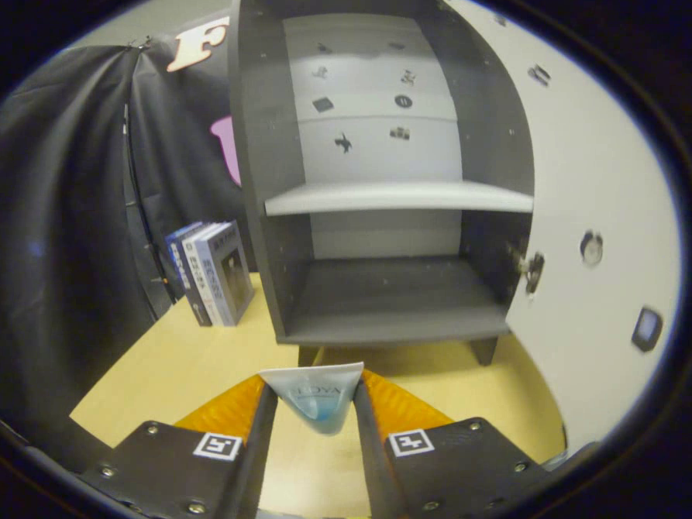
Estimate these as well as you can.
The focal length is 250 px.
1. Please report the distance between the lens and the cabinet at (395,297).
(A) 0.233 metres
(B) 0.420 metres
B
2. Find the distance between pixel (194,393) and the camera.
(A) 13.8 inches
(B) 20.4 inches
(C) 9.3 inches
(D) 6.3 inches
A
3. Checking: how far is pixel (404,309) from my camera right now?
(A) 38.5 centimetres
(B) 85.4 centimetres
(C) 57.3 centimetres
A
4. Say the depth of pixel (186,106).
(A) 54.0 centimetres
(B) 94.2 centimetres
A
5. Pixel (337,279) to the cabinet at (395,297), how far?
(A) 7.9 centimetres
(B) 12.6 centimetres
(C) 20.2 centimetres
B
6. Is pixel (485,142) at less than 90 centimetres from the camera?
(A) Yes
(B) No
A
